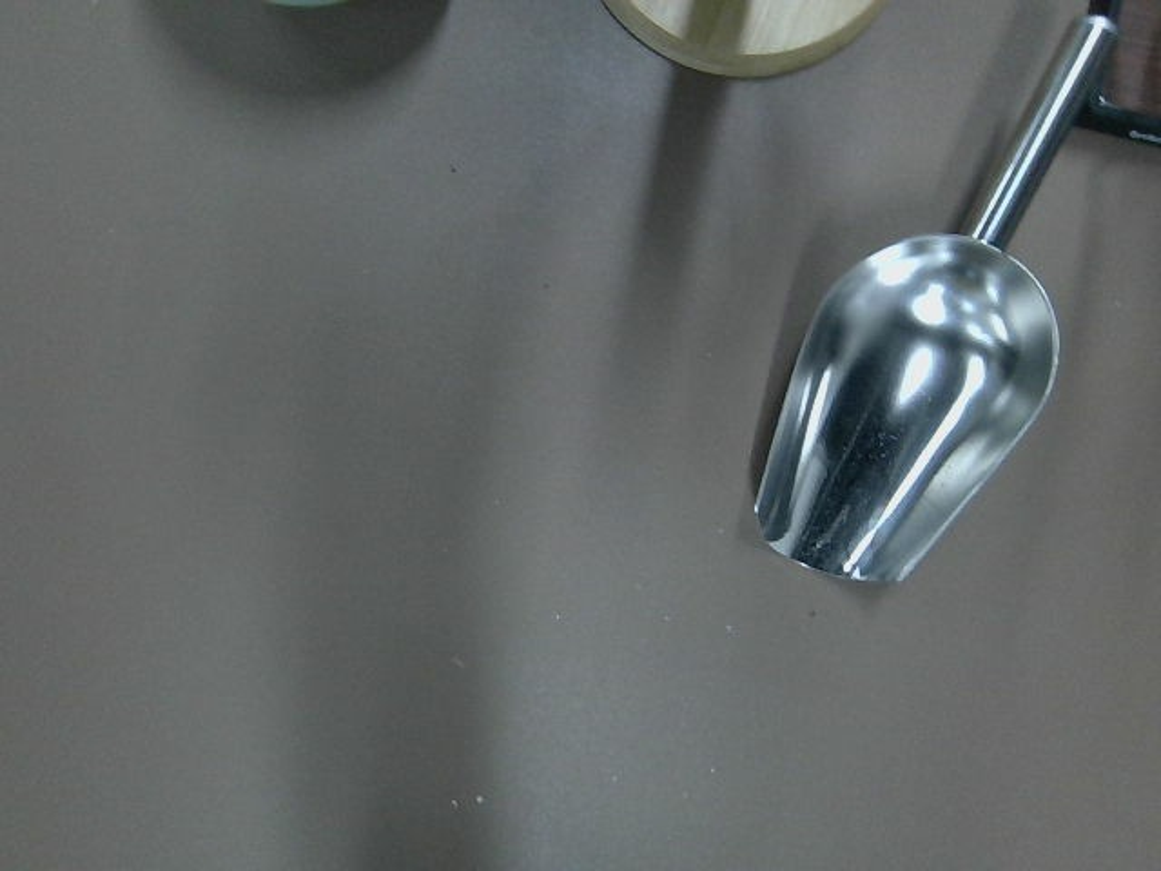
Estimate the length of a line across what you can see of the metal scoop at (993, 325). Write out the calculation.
Physical size ≈ 8.1 cm
Edges: (893, 247), (1052, 371)
Size in pixels = √((1052 − 893)² + (371 − 247)²) = 202 px
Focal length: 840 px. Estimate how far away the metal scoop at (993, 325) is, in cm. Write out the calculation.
Depth = focal length × physical size / size in pixels = 840 × 8.1 / 202 = 33.7 cm
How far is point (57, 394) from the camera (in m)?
0.362
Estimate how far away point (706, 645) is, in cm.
37.1
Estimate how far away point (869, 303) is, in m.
0.339
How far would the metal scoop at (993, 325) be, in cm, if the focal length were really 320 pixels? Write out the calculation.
Depth = focal length × physical size / size in pixels = 320 × 8.1 / 202 = 12.8 cm
